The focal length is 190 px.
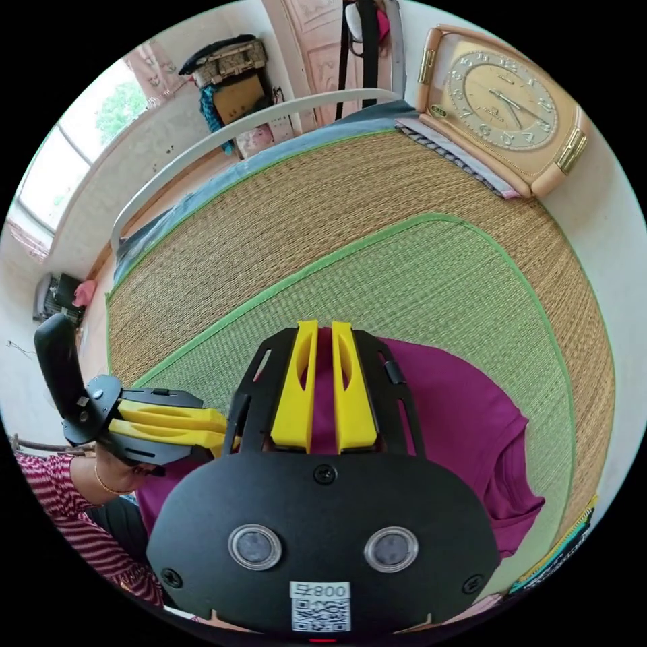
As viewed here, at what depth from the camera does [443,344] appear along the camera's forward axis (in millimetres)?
178

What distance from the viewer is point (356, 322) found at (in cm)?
17.5
